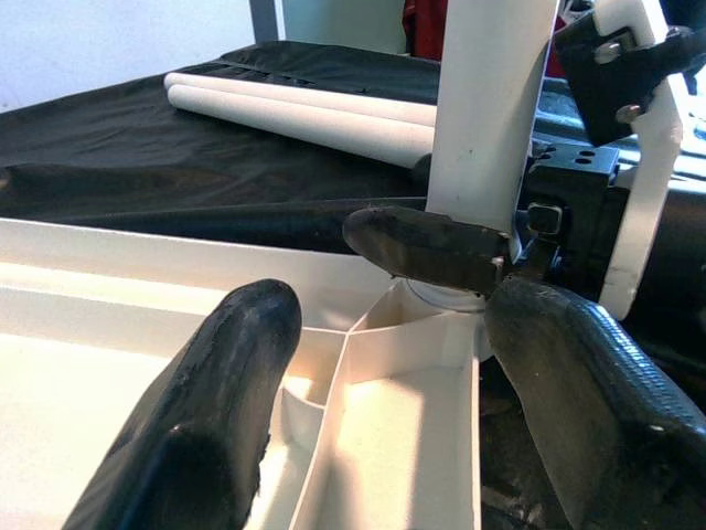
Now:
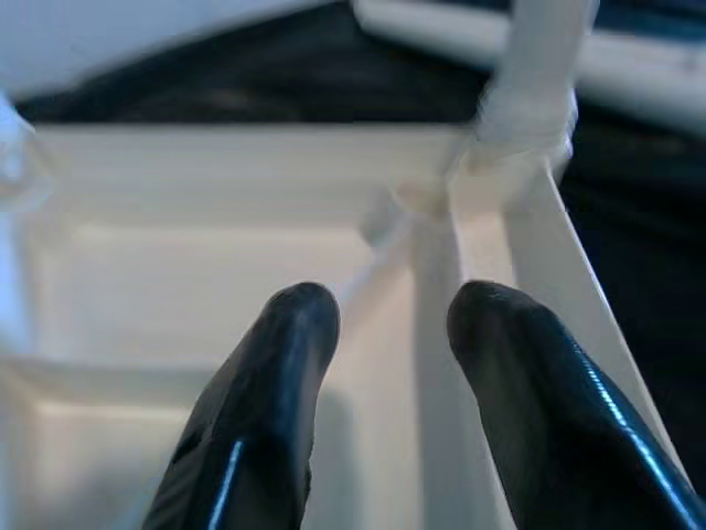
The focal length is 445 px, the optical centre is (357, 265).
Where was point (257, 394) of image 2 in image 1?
on the gripper
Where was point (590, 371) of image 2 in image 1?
on the gripper
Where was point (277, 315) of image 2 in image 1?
on the gripper
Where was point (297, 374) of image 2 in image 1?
on the gripper
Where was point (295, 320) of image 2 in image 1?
on the gripper
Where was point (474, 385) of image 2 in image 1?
on the gripper
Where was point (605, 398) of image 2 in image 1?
on the gripper
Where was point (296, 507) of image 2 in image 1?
on the gripper
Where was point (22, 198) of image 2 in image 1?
out of view
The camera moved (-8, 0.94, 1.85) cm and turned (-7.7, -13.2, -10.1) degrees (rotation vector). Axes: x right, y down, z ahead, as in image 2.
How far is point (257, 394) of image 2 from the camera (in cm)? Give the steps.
Match in image 1: it moves with the camera, so can't triangulate
Depth ≈ 6.2 cm
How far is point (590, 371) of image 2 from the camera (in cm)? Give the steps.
Match in image 1: it moves with the camera, so can't triangulate
Depth ≈ 6.4 cm
